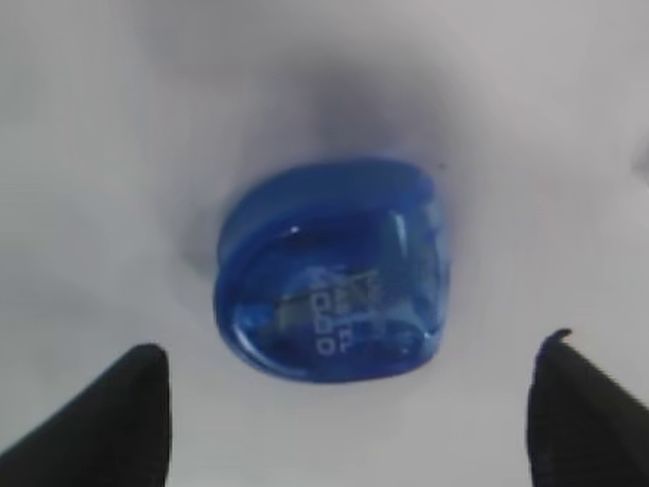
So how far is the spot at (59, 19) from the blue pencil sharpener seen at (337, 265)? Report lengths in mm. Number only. 57
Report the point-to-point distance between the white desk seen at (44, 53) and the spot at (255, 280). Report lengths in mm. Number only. 48
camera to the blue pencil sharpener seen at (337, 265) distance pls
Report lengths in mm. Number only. 114
